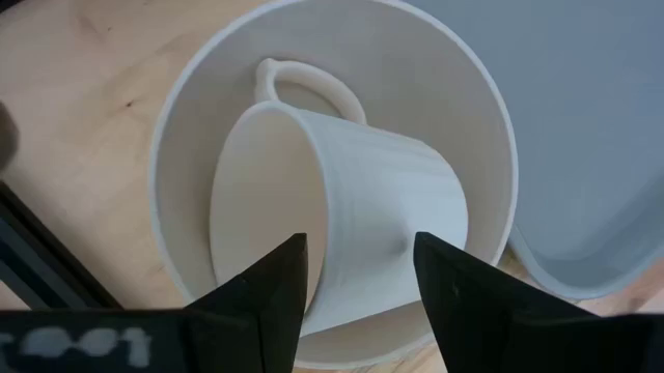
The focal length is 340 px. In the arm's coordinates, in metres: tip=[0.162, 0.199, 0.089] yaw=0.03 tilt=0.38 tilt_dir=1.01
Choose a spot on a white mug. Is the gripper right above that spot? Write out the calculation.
White mug: pixel (324, 176)
Going straight down, the gripper lands at: (365, 248)
Offset right in the picture ≈ -0.014 m
Offset up in the picture ≈ 0.023 m
Picture right, in the arm's axes = (cos(yaw), sin(yaw)) = (cos(0.03), sin(0.03)) = (1.000, 0.030)
Picture up, in the arm's axes = (-sin(yaw), cos(yaw)) = (-0.030, 1.000)
Move = offset right * picture right + offset up * picture up = -0.014 * (1.000, 0.030) + 0.023 * (-0.030, 1.000) = (-0.015, 0.023) m
Target = tip + move = (0.162, 0.199) + (-0.015, 0.023) = (0.147, 0.222) m
Length of the move = sqrt((-0.015)^2 + 0.023^2) = 0.027 m
Lined up (within 0.02 m)? 0.027 >= 0.02, so no
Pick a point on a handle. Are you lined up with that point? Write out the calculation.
Handle: pixel (292, 72)
Going straight down, the gripper lands at: (365, 248)
Offset right in the picture ≈ -0.019 m
Offset up in the picture ≈ 0.071 m
Picture right, in the arm's axes = (cos(yaw), sin(yaw)) = (cos(0.03), sin(0.03)) = (1.000, 0.030)
Picture up, in the arm's axes = (-sin(yaw), cos(yaw)) = (-0.030, 1.000)
Move = offset right * picture right + offset up * picture up = -0.019 * (1.000, 0.030) + 0.071 * (-0.030, 1.000) = (-0.021, 0.070) m
Target = tip + move = (0.162, 0.199) + (-0.021, 0.070) = (0.141, 0.269) m
Length of the move = sqrt((-0.021)^2 + 0.070^2) = 0.073 m
Lined up (within 0.02 m)? 0.073 >= 0.02, so no
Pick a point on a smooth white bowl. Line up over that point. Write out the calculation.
Smooth white bowl: pixel (413, 73)
Going straight down, the gripper lands at: (365, 248)
Offset right in the picture ≈ 0.038 m
Offset up in the picture ≈ 0.072 m
Picture right, in the arm's axes = (cos(yaw), sin(yaw)) = (cos(0.03), sin(0.03)) = (1.000, 0.030)
Picture up, in the arm's axes = (-sin(yaw), cos(yaw)) = (-0.030, 1.000)
Move = offset right * picture right + offset up * picture up = 0.038 * (1.000, 0.030) + 0.072 * (-0.030, 1.000) = (0.036, 0.073) m
Target = tip + move = (0.162, 0.199) + (0.036, 0.073) = (0.198, 0.272) m
Length of the move = sqrt(0.036^2 + 0.073^2) = 0.081 m
Lined up already (within 0.02 m)? 0.081 >= 0.02, so no
